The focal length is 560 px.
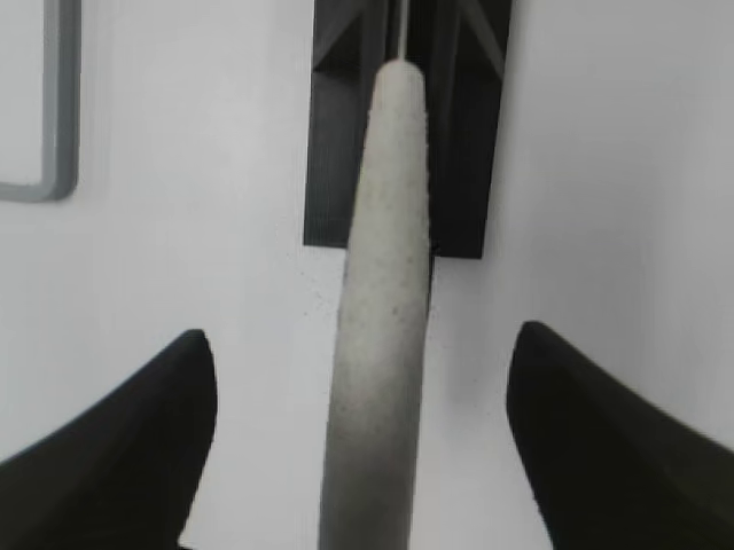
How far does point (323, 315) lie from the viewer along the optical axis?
0.26 m

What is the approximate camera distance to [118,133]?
9.74 inches

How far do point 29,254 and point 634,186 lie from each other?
27.1 cm

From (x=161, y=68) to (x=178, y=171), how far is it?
0.143 feet

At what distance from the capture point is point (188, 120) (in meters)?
0.24

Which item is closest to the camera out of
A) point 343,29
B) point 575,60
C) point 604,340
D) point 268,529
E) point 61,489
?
point 61,489

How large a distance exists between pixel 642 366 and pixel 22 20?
30.7 centimetres

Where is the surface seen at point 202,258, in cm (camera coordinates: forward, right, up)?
(25.6, -7.6, -0.2)

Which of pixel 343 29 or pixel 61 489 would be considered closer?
pixel 61 489

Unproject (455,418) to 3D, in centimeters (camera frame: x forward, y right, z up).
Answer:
(26.5, 4.1, -7.8)

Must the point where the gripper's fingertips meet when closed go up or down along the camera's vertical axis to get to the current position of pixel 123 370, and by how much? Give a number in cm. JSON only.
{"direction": "down", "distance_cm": 3.0}

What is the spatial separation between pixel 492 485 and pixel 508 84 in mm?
185

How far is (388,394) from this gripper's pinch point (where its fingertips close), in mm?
11

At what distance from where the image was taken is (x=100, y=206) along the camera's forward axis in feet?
0.83

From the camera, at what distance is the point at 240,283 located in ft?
0.84

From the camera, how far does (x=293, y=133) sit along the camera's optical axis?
24.4 centimetres

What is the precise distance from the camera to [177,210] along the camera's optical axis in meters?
0.25

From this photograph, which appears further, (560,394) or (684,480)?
(560,394)

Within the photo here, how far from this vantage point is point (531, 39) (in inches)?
9.18

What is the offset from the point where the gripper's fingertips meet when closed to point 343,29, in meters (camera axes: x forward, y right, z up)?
(0.033, -0.006, 0.087)

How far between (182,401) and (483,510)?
216mm

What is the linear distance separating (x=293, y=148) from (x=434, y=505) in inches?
7.18

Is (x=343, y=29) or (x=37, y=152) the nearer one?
(x=343, y=29)

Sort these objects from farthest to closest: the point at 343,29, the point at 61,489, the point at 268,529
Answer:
the point at 268,529, the point at 343,29, the point at 61,489

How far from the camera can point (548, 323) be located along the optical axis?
10.03 inches

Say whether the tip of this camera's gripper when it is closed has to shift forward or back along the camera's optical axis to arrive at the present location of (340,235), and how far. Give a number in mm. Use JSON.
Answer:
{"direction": "forward", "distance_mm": 125}

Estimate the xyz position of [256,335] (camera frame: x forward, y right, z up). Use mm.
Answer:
(261, -53, -38)
